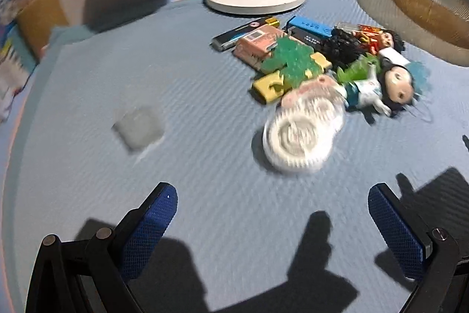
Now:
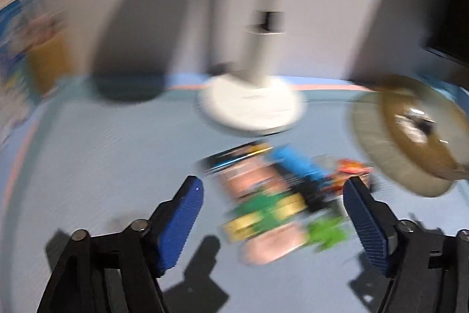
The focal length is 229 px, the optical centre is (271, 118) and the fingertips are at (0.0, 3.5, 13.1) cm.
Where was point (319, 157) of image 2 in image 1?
[336, 26]
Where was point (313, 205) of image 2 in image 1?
[343, 56]
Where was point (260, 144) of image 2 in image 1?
[271, 17]
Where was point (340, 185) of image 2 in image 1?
[365, 41]
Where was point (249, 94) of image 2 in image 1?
out of view
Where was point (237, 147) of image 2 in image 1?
[248, 22]
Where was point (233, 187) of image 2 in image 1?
[253, 48]
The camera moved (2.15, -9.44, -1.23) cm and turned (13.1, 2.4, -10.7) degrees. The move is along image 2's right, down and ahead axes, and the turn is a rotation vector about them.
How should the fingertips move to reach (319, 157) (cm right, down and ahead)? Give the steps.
Match in image 1: (336, 26)
Lens distortion: too large to triangulate
Estimated depth ≈ 31.4 cm
Right of the camera ≈ 6.8 cm
Down from the camera ≈ 5.5 cm
Offset = (right, down, depth) - fingertips = (6.8, 5.5, 31.4) - (0.0, 3.5, 13.1) = (6.8, 2.0, 18.3) cm
Between the fingers? no
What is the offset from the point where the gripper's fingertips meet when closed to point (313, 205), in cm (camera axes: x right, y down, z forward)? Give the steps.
Match in image 1: (343, 56)
Lens distortion: too large to triangulate
Estimated depth ≈ 23.9 cm
Right of the camera ≈ 4.7 cm
Down from the camera ≈ 9.6 cm
Offset = (right, down, depth) - fingertips = (4.7, 9.6, 23.9) - (0.0, 3.5, 13.1) = (4.7, 6.1, 10.8) cm
Between the fingers? no
